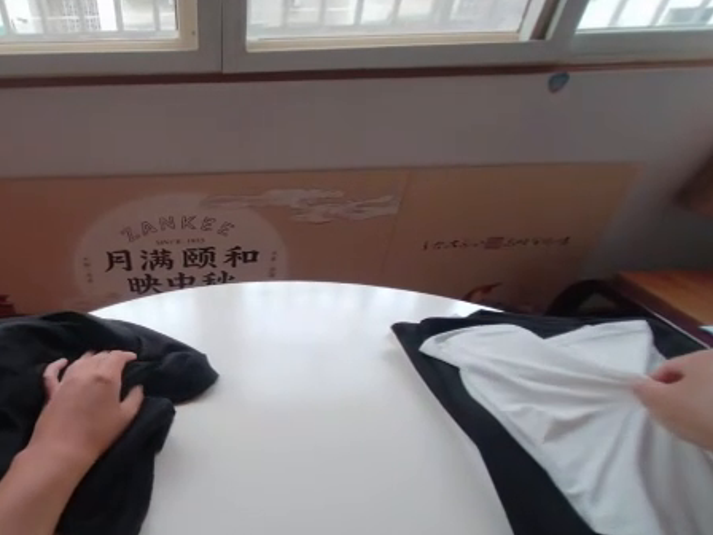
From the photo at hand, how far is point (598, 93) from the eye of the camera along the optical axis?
1464mm

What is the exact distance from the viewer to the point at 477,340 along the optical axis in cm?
56.7

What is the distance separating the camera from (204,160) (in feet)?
4.08

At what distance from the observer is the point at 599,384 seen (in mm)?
497

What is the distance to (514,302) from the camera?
6.031 feet

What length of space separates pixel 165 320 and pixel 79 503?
41.8 centimetres

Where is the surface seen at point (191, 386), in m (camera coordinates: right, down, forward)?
(-0.159, 0.156, 0.470)

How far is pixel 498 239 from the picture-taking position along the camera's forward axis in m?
1.64

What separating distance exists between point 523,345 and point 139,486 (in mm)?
400

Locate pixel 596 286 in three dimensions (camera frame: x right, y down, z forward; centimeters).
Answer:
(61.0, 8.6, 163.6)

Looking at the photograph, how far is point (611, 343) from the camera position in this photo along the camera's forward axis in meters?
0.56

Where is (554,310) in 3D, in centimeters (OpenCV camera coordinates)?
(54.2, 18.0, 171.5)

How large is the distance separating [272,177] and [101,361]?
1.02 metres

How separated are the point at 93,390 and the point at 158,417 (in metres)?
0.07

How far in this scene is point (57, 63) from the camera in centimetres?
105.1

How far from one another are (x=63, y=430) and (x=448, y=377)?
0.36 m

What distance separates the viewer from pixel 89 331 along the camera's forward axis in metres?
0.46

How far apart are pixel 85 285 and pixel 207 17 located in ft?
2.88
